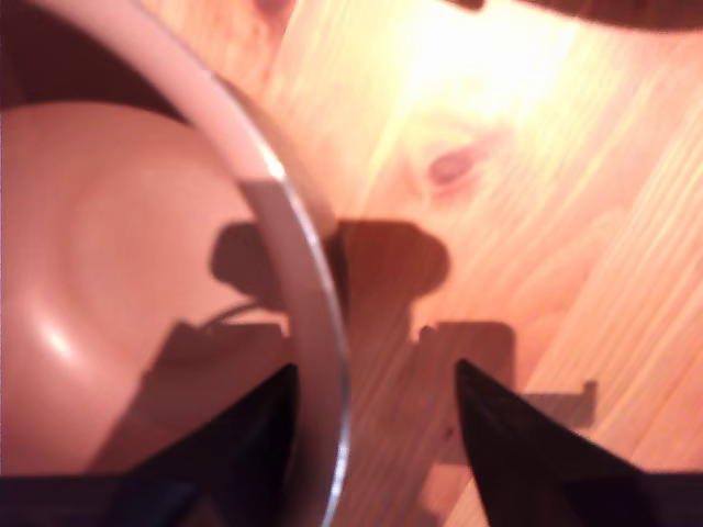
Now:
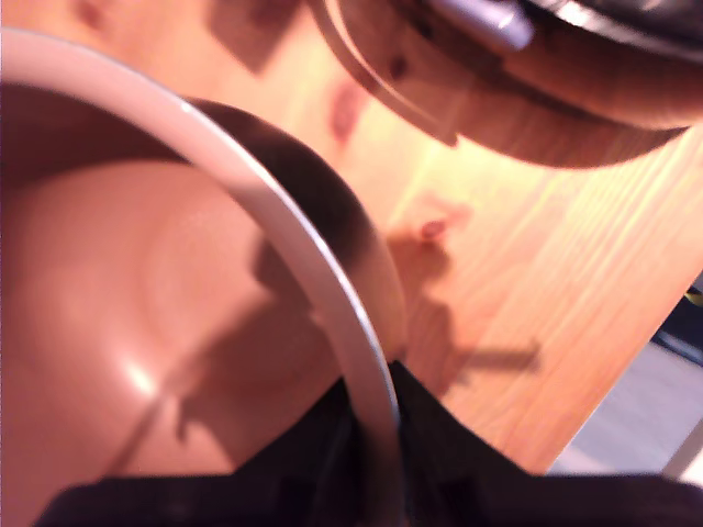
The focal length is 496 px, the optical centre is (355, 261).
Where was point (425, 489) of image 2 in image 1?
on the gripper
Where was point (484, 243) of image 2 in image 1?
[544, 182]
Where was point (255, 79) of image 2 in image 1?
out of view
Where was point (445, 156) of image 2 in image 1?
[461, 29]
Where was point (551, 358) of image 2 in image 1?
[668, 371]
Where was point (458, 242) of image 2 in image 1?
[497, 183]
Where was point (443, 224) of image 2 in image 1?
[467, 156]
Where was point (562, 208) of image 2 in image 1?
[680, 103]
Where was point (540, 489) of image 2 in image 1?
on the gripper
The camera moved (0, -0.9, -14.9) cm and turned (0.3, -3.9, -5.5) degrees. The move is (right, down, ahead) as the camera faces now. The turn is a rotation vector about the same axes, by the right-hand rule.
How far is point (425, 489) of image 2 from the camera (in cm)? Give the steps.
In image 1: it moves with the camera, so can't triangulate
Depth ≈ 8.4 cm
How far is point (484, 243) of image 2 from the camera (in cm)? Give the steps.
In image 1: (544, 182)
Lens distortion: small
Corrected for the turn = (544, 182) rotated by (-0.3, 3.9, 5.5) degrees = (590, 203)
Disparity in x = 590 − 484 = 106 px
Pixels from centre = 590 − 355 = 235 px
Depth = (focal length × move right − pixels from centre × move ahead) ÷ disparity = (496 × 0 − 235 × (-14.9)) ÷ 106 = (0 − (-3501.5)) ÷ 106 = 3501.5 ÷ 106 = 33.0 cm
